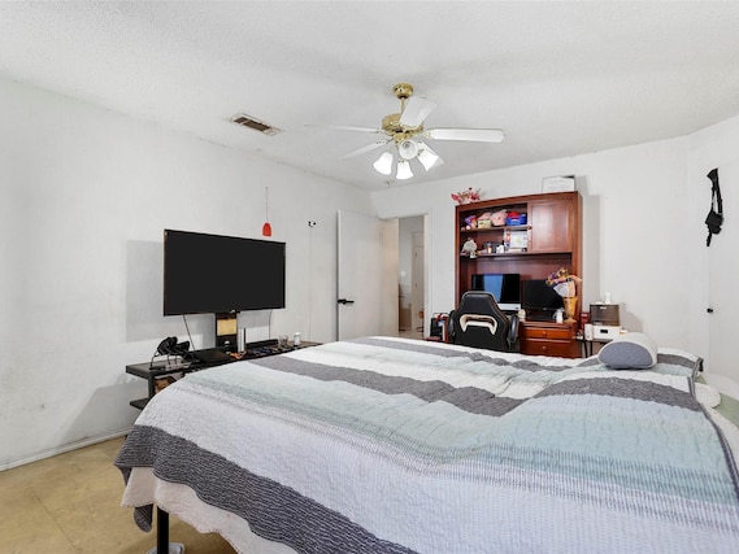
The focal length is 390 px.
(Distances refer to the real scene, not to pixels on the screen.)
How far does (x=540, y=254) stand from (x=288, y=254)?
2828 mm

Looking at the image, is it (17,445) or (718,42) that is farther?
(17,445)

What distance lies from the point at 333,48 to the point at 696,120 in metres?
3.07

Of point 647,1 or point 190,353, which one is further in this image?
point 190,353

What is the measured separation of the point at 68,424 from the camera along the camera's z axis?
2947mm

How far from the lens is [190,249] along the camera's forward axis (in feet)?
11.1

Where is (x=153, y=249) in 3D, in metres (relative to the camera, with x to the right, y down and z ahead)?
(-1.84, -0.23, 3.42)

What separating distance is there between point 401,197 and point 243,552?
4715 millimetres

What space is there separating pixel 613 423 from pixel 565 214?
344 cm

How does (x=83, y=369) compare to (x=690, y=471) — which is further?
(x=83, y=369)

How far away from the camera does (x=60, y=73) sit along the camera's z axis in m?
2.64

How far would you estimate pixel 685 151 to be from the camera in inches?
137

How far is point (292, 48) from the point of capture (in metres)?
2.26

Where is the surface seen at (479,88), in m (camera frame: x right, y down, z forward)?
(0.76, -1.29, 2.64)

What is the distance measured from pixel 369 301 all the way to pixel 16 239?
360 cm

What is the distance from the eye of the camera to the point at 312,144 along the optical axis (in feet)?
12.4

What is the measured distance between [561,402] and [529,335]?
118 inches

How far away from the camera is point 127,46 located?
7.53 feet

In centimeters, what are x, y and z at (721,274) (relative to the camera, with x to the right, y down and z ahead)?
(281, -2, 297)

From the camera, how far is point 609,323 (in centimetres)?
361

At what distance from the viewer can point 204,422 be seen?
143cm

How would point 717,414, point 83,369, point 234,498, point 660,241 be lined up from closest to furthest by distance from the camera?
point 717,414, point 234,498, point 83,369, point 660,241

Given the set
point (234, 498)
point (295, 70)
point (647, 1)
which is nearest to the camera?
point (234, 498)
